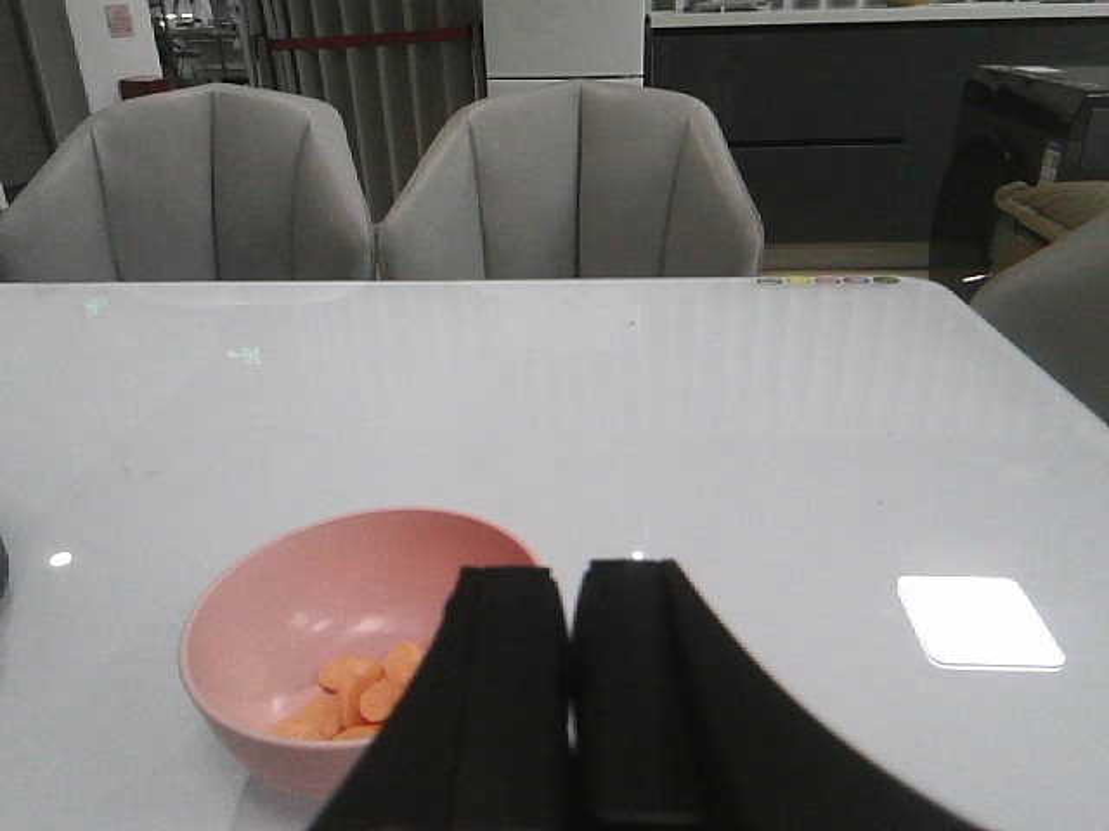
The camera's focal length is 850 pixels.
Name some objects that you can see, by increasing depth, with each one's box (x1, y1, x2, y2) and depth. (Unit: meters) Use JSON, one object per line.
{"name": "orange carrot piece", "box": [270, 717, 322, 741], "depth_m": 0.330}
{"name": "orange carrot piece", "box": [359, 677, 405, 724], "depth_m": 0.339}
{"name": "orange carrot piece", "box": [295, 694, 341, 739], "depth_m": 0.341}
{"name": "pink bowl", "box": [178, 507, 537, 796], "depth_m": 0.344}
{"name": "orange carrot piece", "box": [338, 675, 381, 731], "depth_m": 0.349}
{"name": "orange carrot piece", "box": [383, 642, 425, 686], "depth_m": 0.356}
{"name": "orange carrot piece", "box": [317, 654, 383, 692], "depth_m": 0.358}
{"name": "white square coaster", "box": [898, 577, 1066, 672], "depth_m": 0.394}
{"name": "gray upholstered chair", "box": [970, 213, 1109, 421], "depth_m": 0.734}
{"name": "gray upholstered chair", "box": [378, 81, 762, 280], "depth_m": 1.167}
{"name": "gray upholstered chair", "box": [0, 85, 373, 282], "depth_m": 1.202}

